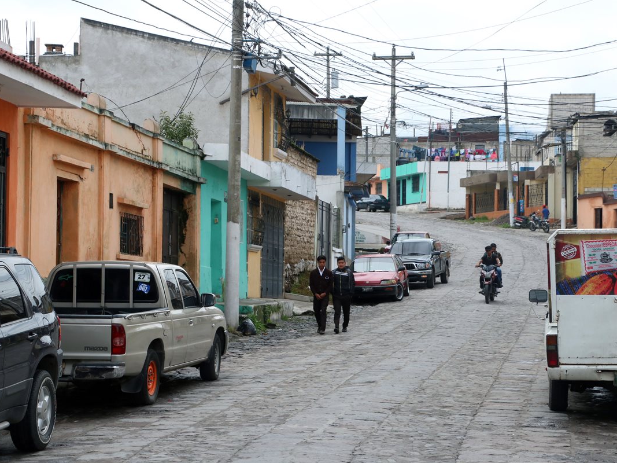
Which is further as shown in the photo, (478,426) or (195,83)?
(195,83)

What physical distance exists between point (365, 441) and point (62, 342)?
3825 mm

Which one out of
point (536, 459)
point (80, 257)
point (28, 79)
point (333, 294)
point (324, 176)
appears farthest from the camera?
point (324, 176)

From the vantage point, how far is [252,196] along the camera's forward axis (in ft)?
89.3

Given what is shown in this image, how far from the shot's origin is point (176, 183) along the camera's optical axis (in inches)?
838

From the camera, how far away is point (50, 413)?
837 cm

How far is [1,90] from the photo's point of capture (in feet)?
43.4

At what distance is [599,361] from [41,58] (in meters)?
20.3

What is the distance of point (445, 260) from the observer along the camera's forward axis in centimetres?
3586

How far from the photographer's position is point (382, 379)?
12871 mm

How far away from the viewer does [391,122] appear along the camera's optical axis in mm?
46110

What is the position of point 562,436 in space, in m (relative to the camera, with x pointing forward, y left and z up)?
(8.89, -2.57, -2.07)

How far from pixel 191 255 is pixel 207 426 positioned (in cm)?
1326

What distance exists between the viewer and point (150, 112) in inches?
1005

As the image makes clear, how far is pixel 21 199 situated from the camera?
570 inches

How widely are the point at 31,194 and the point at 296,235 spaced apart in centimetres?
1949

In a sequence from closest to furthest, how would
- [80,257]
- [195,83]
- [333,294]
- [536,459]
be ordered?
1. [536,459]
2. [80,257]
3. [333,294]
4. [195,83]

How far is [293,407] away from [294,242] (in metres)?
22.9

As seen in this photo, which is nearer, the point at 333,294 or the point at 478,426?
the point at 478,426

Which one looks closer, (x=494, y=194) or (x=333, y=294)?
(x=333, y=294)

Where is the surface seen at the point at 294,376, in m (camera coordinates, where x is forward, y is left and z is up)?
(13.50, 0.22, -2.22)

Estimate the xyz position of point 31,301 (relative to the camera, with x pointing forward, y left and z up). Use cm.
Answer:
(828, 260, -65)

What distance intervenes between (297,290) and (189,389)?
2015 cm
